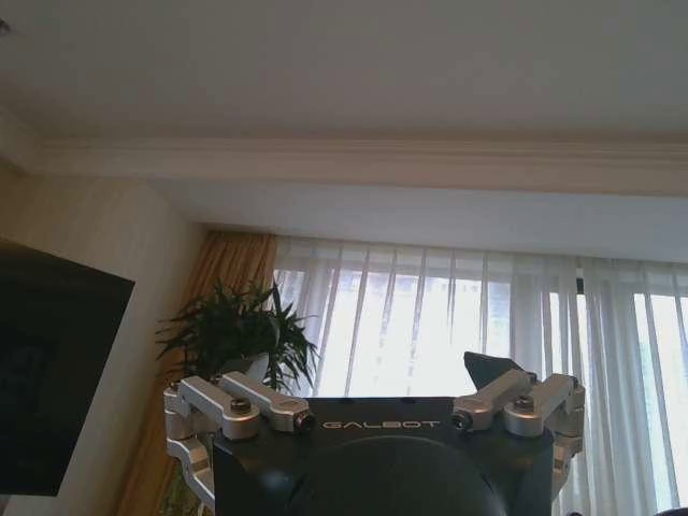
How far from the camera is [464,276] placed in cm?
270.4

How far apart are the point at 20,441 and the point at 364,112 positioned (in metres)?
1.969

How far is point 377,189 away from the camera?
6.864 ft

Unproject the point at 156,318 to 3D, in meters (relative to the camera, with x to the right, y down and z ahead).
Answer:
(-1.141, 0.338, 2.558)

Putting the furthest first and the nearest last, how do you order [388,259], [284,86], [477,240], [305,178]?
[388,259] → [477,240] → [305,178] → [284,86]

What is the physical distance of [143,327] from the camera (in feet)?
8.050

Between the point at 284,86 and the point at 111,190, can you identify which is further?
the point at 111,190

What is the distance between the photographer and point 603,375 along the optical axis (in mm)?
2347

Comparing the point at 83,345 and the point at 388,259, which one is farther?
the point at 388,259

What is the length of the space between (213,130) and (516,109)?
1.482 metres

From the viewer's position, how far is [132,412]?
2.426m

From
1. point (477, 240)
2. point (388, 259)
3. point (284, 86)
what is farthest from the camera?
point (388, 259)

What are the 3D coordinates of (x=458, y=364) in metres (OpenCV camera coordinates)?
(0.656, 0.590, 2.442)

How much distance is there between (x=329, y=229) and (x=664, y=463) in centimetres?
218.4

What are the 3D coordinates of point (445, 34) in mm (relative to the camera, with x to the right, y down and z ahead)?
(356, -805, 1486)

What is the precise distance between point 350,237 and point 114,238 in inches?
53.15

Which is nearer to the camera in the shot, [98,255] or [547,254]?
[98,255]

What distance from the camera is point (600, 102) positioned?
1.680 meters

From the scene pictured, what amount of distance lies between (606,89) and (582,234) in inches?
33.15

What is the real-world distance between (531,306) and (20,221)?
299.8 centimetres

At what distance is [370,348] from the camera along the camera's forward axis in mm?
2618

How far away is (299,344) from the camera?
2071mm

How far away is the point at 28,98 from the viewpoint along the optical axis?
2160 millimetres
